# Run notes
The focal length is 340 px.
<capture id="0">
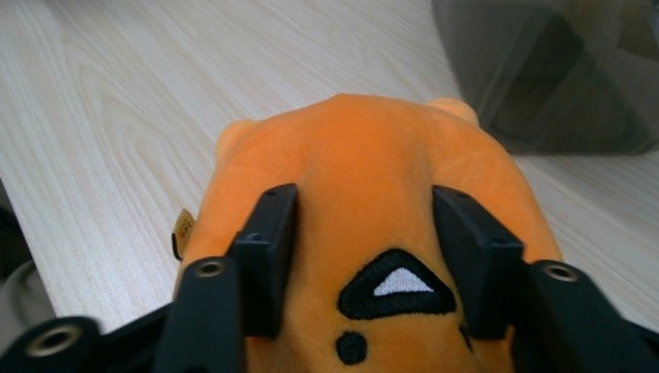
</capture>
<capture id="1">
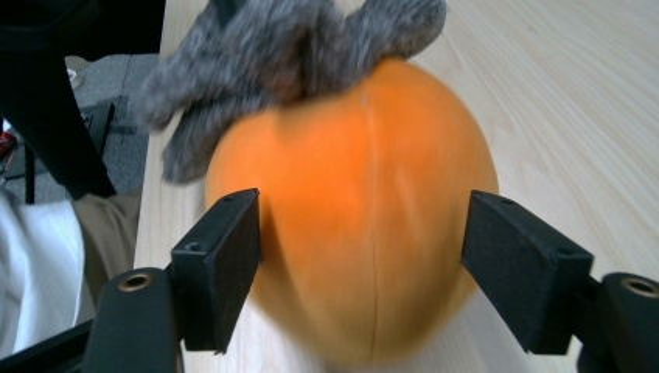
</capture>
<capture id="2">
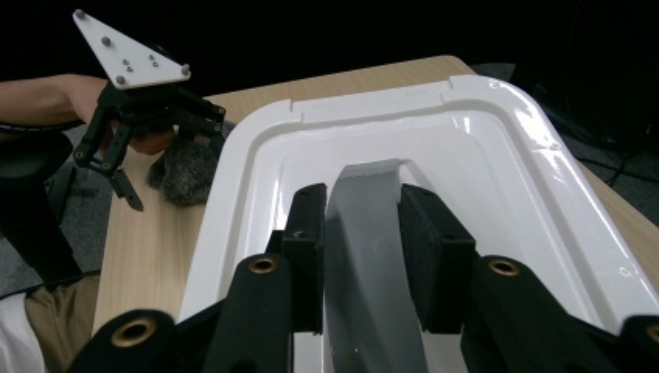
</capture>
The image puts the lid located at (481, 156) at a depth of 176 millimeters.
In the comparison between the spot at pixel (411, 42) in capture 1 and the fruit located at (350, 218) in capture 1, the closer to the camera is the fruit located at (350, 218) in capture 1.
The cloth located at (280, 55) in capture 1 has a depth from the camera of 110 millimeters.
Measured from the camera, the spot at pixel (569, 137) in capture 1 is 231 millimeters away.
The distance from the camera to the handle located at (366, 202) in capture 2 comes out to 96 millimeters.
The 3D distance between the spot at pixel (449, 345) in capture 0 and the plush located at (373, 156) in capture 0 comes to 55 millimeters.
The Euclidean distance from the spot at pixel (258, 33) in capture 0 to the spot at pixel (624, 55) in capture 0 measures 242 millimeters.
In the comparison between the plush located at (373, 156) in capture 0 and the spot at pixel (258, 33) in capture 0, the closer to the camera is the plush located at (373, 156) in capture 0.
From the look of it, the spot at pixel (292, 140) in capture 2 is 195 millimeters from the camera.
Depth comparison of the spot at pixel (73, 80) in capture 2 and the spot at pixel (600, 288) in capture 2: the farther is the spot at pixel (73, 80) in capture 2.
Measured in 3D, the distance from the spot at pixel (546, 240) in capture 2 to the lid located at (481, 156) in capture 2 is 54 millimeters.
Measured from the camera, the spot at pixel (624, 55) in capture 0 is 157 millimeters away.
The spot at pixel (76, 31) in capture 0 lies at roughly 272 millimeters from the camera.
